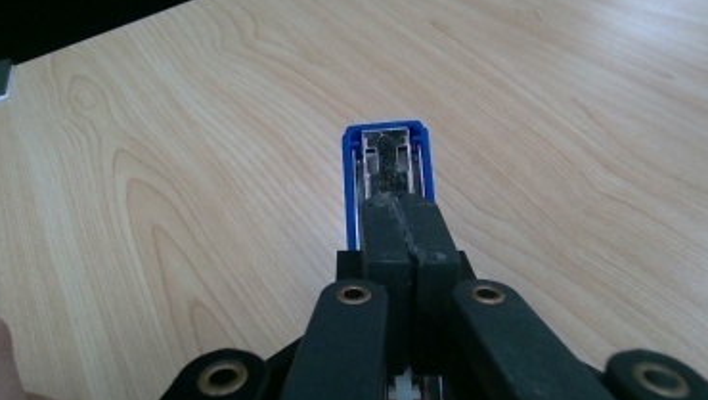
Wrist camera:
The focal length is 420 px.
**Question:** Depth to the surface at <234, 307>, please. Give it in cm.
**Answer:** 17.2 centimeters

**Question:** Need the closer of the surface at <52, 266> and the surface at <684, 2> to the camera.
**Answer:** the surface at <52, 266>

**Question:** Can you measure the surface at <52, 266> to the surface at <707, 194>? Give it in cm.
**Answer:** 30.4 centimeters

**Question:** What's the distance from my viewpoint to the surface at <299, 4>? Give it in cm.
**Answer:** 33.1 centimeters

**Question:** How far into the scene is the surface at <79, 16>, counting from the camera? Give it in cm.
**Answer:** 39.5 centimeters

**Question:** Tell me how far it is between the surface at <684, 2> and the surface at <435, 314>. Give it in cm.
**Answer:** 34.2 centimeters

**Question:** Estimate depth: the surface at <707, 194>. Give it in cm.
**Answer:** 18.7 centimeters

**Question:** Camera-to-surface at <435, 314> range? Give it in cm.
**Answer:** 7.8 centimeters

